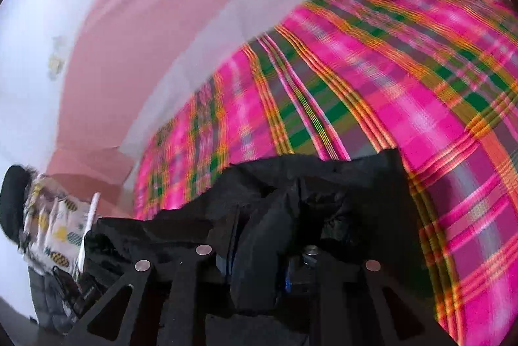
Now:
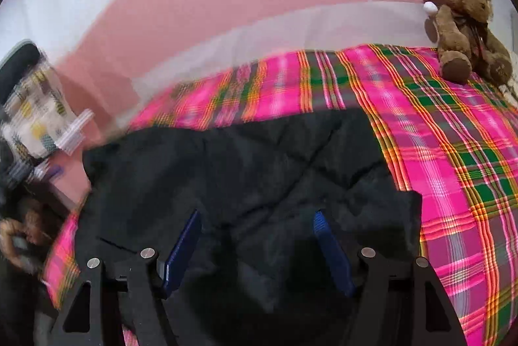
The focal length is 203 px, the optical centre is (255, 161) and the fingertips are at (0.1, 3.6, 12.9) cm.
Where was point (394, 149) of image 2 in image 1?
[361, 103]
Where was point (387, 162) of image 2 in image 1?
[358, 121]
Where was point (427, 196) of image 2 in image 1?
[412, 138]
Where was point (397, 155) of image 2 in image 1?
[366, 109]
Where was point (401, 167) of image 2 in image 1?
[374, 119]
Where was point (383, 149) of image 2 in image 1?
[350, 108]
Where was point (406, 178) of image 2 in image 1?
[383, 129]
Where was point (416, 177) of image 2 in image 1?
[394, 123]
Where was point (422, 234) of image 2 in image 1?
[419, 183]
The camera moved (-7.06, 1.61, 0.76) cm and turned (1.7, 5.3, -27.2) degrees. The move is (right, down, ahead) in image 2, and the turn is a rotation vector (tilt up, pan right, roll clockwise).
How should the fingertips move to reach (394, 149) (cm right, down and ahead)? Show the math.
Same point in image 1: (361, 103)
Lens distortion: too large to triangulate
Estimated depth ≈ 26.8 cm
Right of the camera ≈ 22.3 cm
Down from the camera ≈ -1.9 cm
From the fingertips = (right, down, depth) − fingertips = (22.3, -1.9, 26.8) − (0.1, 3.6, 12.9) = (22.2, -5.5, 13.9) cm
Between the fingers? no
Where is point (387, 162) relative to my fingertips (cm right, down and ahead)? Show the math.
Same point in image 1: (358, 121)
Lens distortion: too large to triangulate
Estimated depth ≈ 26.1 cm
Right of the camera ≈ 20.0 cm
Down from the camera ≈ 0.1 cm
From the fingertips = (right, down, depth) − fingertips = (20.0, 0.1, 26.1) − (0.1, 3.6, 12.9) = (19.9, -3.5, 13.2) cm
Between the fingers? no
